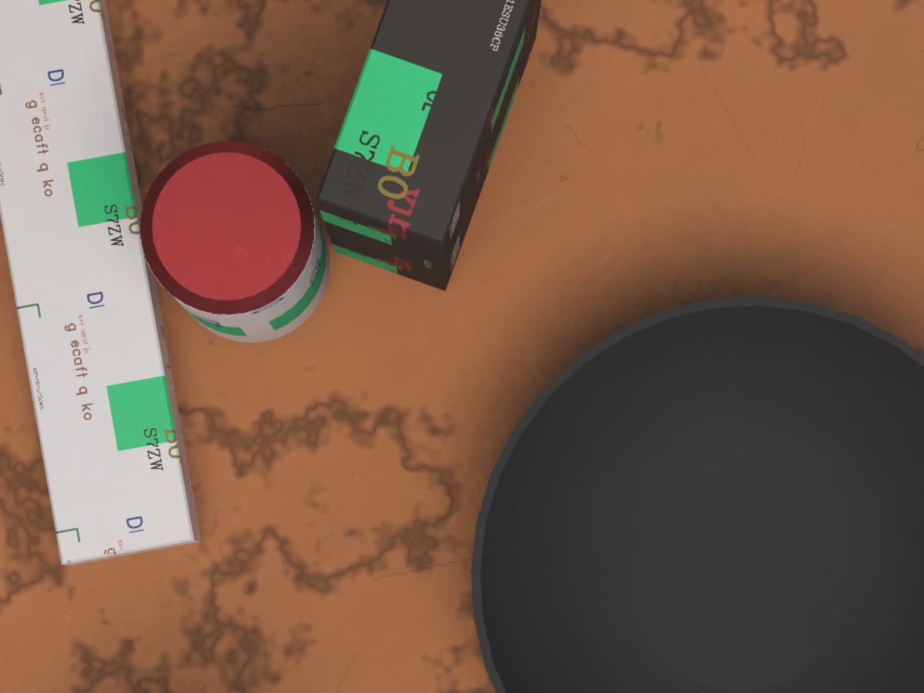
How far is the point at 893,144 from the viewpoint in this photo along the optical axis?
1205mm

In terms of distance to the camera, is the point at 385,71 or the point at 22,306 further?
the point at 22,306

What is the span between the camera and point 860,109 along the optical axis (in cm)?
120.6

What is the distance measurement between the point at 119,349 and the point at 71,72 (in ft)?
0.306

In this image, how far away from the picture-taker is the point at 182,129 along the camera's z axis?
120.5 centimetres

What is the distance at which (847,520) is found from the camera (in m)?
1.192

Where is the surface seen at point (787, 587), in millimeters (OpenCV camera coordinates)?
(110, 81, 1191)

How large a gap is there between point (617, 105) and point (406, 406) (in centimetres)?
12.5

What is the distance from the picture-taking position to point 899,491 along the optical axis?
1183 mm

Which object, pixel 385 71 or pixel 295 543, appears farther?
pixel 295 543

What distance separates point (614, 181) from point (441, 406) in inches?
3.80

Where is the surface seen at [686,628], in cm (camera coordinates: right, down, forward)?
(7.6, 9.5, 119.0)

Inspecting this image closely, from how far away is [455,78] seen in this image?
103.8 cm

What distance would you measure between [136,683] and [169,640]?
1.8cm

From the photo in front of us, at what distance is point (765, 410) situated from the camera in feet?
3.895

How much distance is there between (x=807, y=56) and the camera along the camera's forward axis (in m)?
1.207

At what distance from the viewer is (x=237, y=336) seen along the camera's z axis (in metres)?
1.170

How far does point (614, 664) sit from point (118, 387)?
0.623ft

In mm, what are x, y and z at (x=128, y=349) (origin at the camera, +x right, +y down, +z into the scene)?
(-110, 1, 1166)

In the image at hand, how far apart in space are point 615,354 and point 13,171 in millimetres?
208
